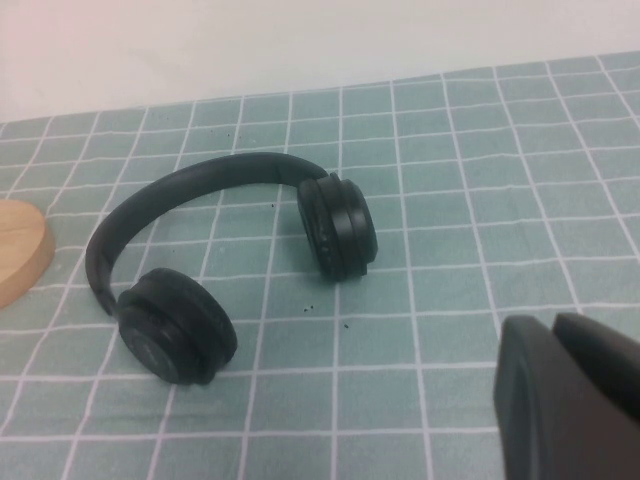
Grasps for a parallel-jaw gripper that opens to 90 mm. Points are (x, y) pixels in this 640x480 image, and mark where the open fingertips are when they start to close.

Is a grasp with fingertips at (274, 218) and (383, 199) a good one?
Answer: Yes

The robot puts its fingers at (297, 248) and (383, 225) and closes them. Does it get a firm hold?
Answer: Yes

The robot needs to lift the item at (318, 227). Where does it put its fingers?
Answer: [[292, 244], [383, 218]]

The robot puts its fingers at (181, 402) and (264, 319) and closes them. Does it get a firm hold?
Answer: No

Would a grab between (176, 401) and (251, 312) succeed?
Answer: No

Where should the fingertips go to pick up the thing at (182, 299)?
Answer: [[135, 371], [215, 293]]

